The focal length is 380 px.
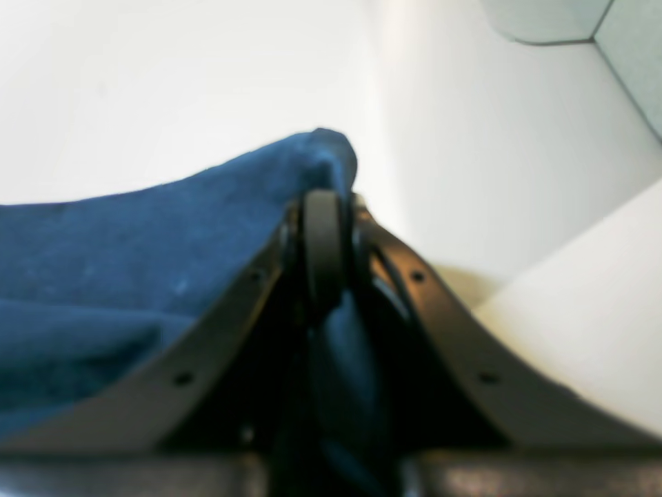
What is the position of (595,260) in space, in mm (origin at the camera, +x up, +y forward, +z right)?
(-6, 171, 122)

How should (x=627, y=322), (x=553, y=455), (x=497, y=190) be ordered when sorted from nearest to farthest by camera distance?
(x=553, y=455), (x=627, y=322), (x=497, y=190)

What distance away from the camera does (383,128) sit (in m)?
0.217

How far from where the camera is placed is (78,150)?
0.211 meters

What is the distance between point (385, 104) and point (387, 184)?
0.062m

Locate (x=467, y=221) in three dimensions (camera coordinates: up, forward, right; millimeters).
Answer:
(13, 183, 67)

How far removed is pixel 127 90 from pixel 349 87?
0.452 ft

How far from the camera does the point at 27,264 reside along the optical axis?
0.162 metres

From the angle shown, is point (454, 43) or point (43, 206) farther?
point (454, 43)

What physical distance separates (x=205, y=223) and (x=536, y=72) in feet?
0.744

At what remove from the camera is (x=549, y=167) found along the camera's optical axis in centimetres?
19.9

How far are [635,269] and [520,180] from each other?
0.217 ft

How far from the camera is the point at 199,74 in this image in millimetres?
243

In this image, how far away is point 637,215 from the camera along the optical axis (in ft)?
0.599

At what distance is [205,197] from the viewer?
17.5 cm

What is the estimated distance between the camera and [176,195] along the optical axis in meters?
0.177

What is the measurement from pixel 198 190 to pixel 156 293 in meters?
0.051

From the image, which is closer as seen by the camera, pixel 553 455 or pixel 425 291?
pixel 553 455

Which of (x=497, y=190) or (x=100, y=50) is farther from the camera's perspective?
(x=100, y=50)

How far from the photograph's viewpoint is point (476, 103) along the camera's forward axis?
8.89 inches

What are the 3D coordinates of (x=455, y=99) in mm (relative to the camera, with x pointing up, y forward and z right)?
(91, 228, 76)

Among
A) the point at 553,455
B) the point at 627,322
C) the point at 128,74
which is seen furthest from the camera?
the point at 128,74

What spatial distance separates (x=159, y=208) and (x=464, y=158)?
0.513 feet
